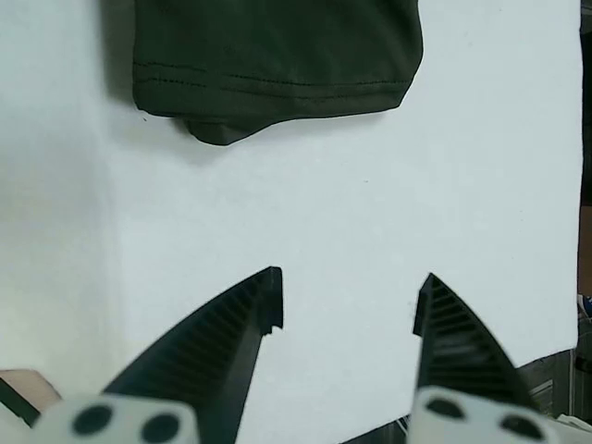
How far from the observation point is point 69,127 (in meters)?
0.188

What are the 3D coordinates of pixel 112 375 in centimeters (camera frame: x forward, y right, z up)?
(20.2, -9.3, -7.4)

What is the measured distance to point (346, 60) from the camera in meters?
0.224

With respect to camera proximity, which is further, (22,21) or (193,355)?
(22,21)

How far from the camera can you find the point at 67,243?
0.190m

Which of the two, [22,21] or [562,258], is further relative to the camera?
[562,258]

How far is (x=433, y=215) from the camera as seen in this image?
0.296 meters

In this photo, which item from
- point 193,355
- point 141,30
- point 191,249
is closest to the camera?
point 193,355

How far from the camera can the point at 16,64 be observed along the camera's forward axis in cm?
17.7

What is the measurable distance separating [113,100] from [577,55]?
0.382 meters

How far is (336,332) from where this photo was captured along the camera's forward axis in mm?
262

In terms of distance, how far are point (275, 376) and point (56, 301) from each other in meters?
0.122

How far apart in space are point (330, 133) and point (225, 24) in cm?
8.9

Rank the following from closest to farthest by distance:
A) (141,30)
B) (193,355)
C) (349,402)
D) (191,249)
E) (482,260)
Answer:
1. (193,355)
2. (141,30)
3. (191,249)
4. (349,402)
5. (482,260)

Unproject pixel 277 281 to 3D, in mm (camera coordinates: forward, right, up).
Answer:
(127, -9, -18)

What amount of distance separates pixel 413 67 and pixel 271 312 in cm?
18.2

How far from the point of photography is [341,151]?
0.257 meters

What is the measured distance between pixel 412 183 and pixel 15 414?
25.1cm

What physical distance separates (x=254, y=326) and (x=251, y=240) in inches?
4.81

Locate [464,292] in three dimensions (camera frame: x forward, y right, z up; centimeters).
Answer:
(31.5, 12.0, -5.3)

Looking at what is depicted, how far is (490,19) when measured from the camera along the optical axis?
1.021 feet

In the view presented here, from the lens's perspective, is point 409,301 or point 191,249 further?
point 409,301

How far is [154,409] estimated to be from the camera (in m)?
0.075
